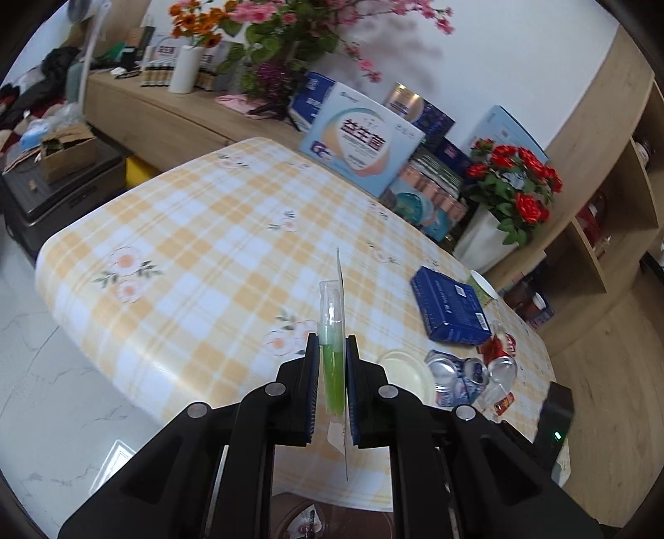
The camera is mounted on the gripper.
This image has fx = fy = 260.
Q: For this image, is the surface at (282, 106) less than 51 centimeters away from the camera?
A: nope
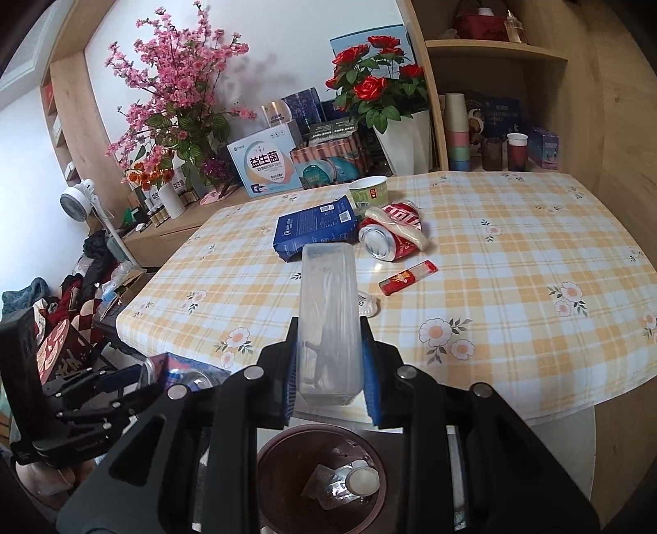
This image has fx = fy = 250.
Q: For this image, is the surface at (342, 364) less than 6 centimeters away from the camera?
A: nope
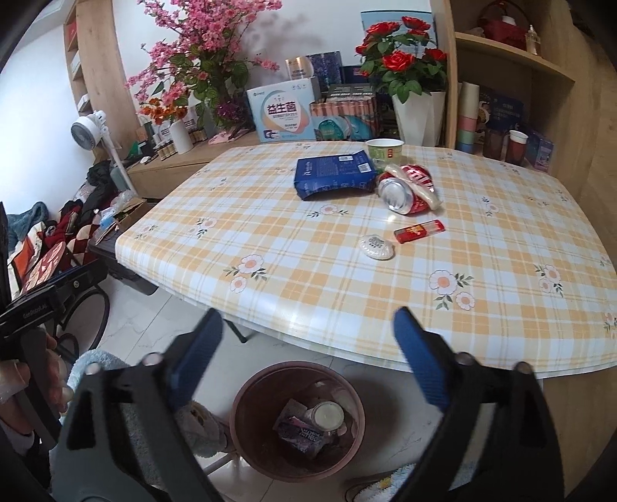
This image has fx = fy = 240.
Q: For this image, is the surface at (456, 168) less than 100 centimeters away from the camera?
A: yep
